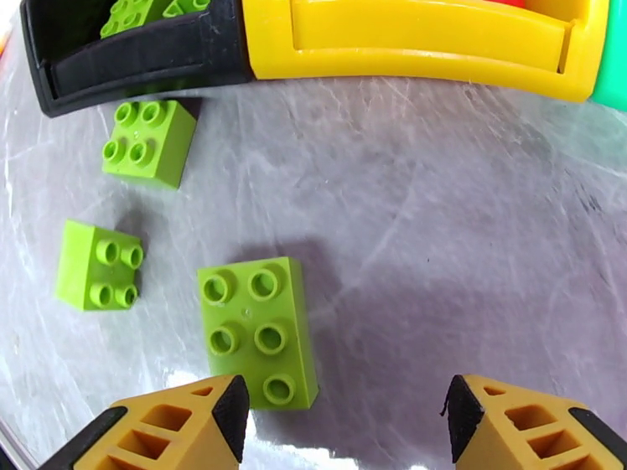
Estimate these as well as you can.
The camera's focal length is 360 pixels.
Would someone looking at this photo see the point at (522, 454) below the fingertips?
Yes.

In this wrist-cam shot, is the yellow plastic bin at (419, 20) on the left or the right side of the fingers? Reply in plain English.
The answer is right.

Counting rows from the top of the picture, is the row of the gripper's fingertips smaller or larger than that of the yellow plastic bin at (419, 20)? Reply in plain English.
The row number is larger for the gripper's fingertips.

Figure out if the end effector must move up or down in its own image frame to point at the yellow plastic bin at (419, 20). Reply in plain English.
Needs to go up.

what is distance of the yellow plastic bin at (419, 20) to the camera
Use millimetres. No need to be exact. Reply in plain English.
It's 93 mm away.

